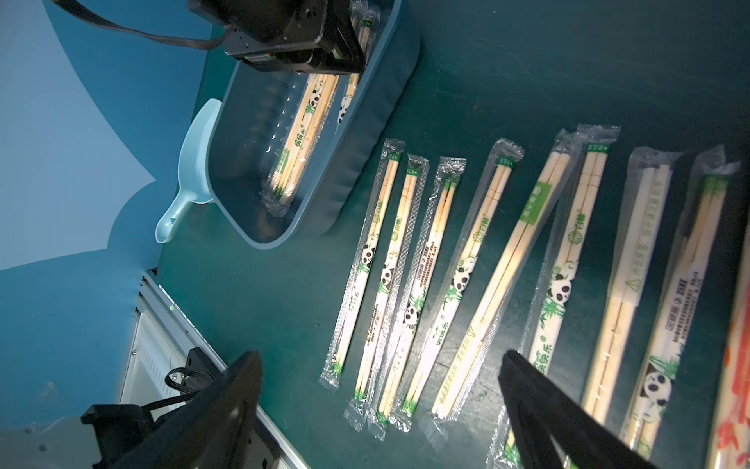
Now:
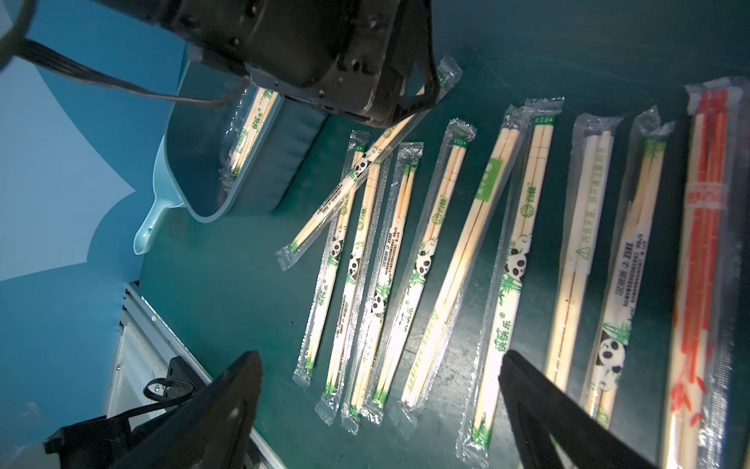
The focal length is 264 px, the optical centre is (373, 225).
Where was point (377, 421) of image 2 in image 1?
[405, 429]
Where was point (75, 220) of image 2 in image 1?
[98, 206]
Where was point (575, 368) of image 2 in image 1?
[617, 397]
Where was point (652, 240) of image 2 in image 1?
[707, 278]
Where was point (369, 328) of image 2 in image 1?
[400, 338]
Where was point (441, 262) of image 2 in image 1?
[480, 280]
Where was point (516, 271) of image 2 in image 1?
[560, 296]
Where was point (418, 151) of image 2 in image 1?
[460, 167]
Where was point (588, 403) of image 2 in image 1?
[629, 433]
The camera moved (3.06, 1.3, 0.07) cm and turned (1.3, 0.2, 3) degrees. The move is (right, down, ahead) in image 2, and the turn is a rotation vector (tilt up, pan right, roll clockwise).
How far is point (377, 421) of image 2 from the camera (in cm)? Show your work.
Same point in image 1: (405, 429)
Lens distortion: small, but non-square pixels can throw off triangulation
Depth by eye ≈ 21.4 cm
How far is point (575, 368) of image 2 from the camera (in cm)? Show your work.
Same point in image 1: (617, 397)
Lens distortion: small, but non-square pixels can throw off triangulation
Depth by eye ≈ 15.3 cm
